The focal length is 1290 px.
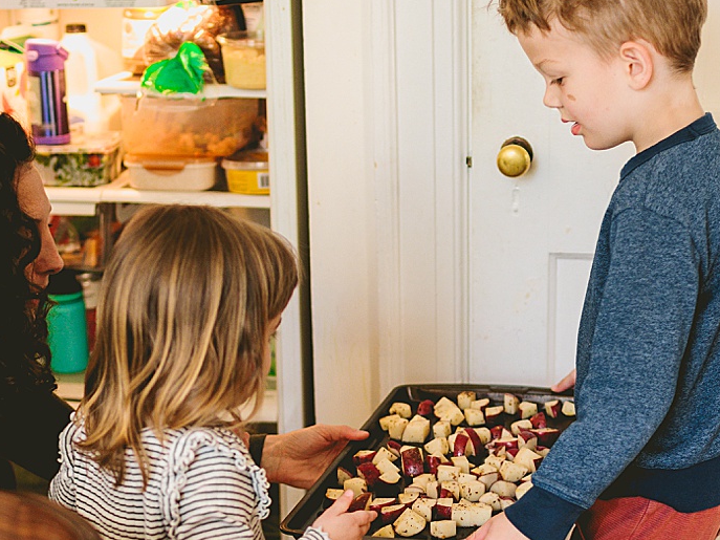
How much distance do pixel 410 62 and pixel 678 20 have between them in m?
0.59

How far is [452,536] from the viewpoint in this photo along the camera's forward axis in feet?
4.99

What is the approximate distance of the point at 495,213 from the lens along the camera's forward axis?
2.03 meters

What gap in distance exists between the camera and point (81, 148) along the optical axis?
8.03 feet

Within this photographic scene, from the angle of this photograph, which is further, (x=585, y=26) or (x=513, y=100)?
(x=513, y=100)

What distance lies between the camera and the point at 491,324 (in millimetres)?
2070

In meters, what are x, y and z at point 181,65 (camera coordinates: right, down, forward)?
(-0.31, -0.36, 2.27)

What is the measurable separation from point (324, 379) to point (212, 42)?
0.64 meters

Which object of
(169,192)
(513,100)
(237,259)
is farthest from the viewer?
(169,192)

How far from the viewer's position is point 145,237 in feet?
4.41

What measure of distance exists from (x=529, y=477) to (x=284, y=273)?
0.45 metres

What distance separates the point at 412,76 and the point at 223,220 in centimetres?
69

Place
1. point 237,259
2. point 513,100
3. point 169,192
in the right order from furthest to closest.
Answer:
point 169,192 → point 513,100 → point 237,259

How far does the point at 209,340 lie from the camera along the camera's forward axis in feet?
4.37

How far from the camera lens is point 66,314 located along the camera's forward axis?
8.50 ft

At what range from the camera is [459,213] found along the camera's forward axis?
2032mm

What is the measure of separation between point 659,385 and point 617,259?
0.15 meters

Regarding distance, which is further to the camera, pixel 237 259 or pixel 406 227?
pixel 406 227

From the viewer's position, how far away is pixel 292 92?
6.89 feet

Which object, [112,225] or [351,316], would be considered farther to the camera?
[112,225]

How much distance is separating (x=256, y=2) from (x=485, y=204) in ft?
1.91

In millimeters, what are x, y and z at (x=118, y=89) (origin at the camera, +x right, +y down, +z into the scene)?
(-437, -326, 2344)

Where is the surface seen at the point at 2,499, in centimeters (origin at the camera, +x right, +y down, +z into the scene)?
(-27, 17, 97)
